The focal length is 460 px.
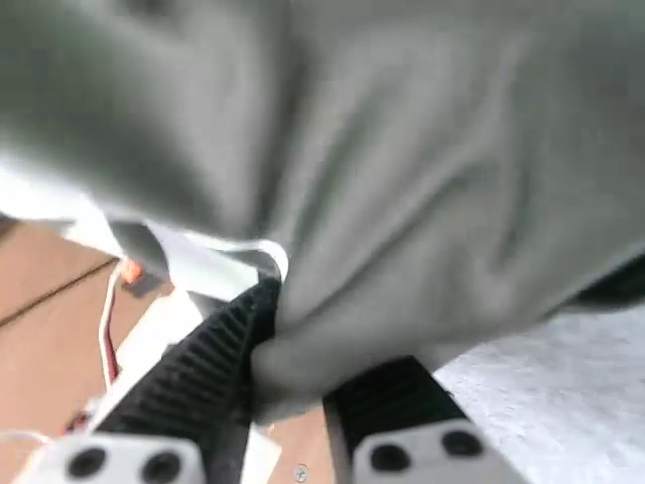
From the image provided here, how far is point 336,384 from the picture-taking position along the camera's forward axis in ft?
0.33

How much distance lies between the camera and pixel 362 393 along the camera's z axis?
0.09 m

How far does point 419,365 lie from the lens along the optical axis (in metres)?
0.10

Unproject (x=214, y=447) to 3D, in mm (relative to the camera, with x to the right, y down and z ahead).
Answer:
(-18, 36, 79)

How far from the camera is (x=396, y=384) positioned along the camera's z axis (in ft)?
0.31

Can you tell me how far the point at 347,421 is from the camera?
3.37 inches

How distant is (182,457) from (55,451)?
0.80 inches

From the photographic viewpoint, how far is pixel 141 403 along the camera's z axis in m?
0.09

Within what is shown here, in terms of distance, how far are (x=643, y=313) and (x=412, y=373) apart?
74 millimetres

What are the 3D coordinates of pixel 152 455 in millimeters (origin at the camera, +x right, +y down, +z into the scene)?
(-26, 34, 72)

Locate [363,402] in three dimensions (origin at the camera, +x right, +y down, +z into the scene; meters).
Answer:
(0.009, 0.032, 0.090)

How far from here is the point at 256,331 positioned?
0.373 feet

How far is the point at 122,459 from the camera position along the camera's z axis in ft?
0.23

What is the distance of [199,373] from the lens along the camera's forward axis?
0.10 m

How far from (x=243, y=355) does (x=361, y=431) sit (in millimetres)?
33
